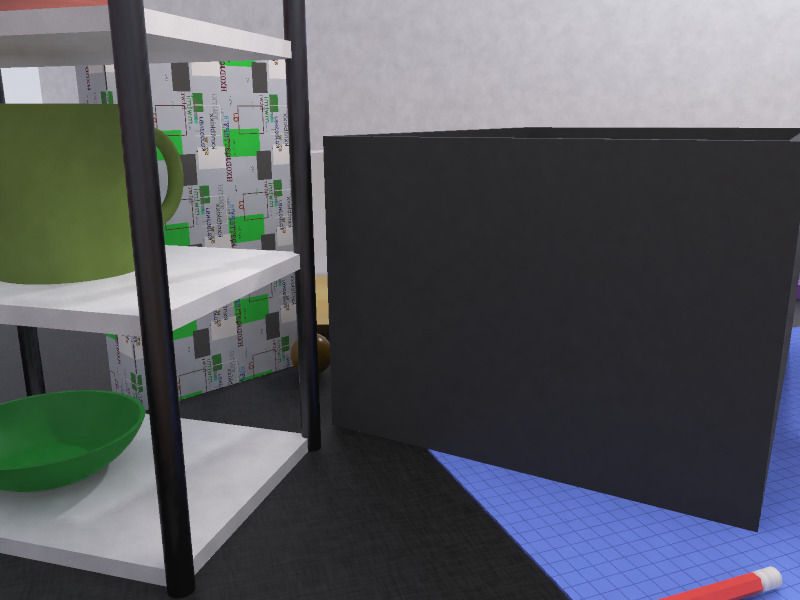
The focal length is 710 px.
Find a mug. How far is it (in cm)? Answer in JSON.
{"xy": [69, 193], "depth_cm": 38.9}
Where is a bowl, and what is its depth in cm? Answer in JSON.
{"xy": [63, 436], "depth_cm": 50.4}
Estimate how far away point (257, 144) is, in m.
0.620
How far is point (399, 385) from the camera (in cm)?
51.6
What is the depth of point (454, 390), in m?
0.493
